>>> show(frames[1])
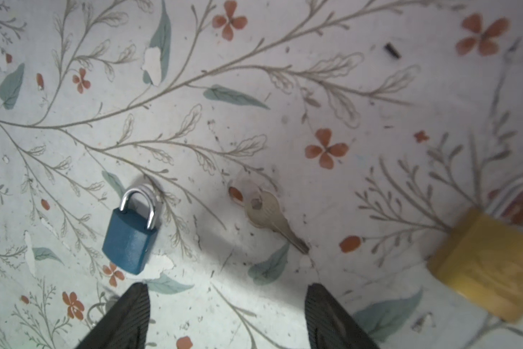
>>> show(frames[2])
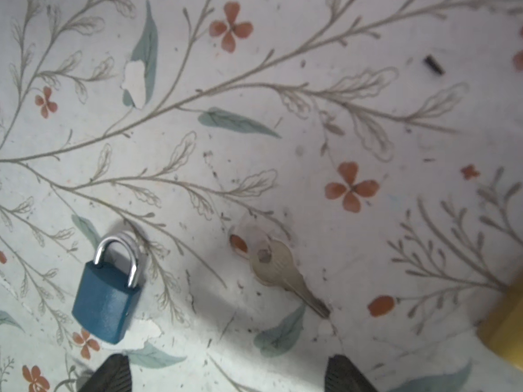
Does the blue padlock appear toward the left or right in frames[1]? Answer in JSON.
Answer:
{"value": "left"}
